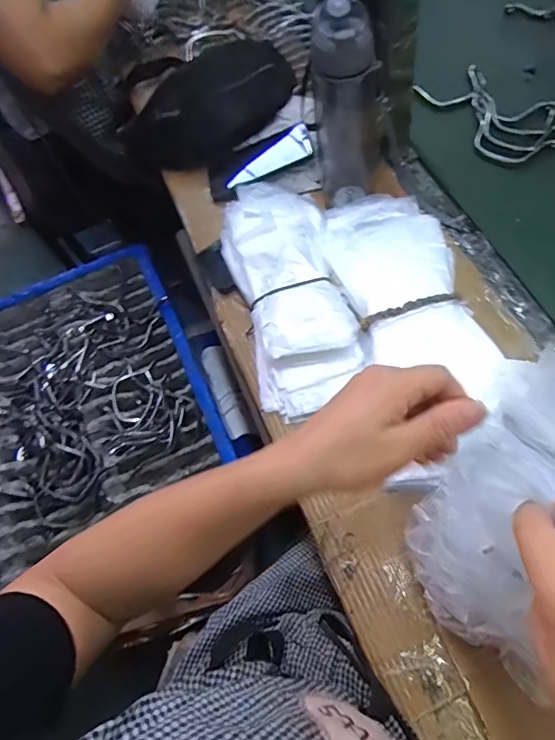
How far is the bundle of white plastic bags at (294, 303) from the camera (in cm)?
57.6
